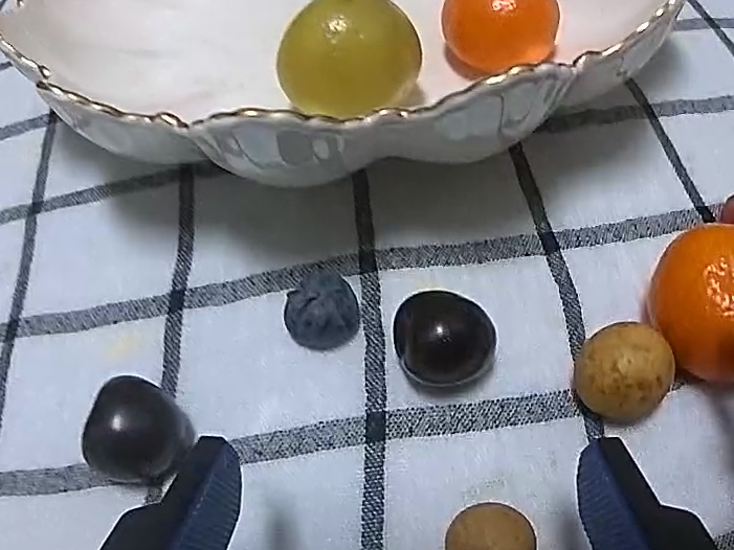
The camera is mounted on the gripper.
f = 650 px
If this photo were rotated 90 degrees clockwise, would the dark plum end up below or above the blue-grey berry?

Above.

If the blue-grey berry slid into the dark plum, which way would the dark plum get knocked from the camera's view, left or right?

Left.

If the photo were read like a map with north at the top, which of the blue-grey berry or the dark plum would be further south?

The dark plum.

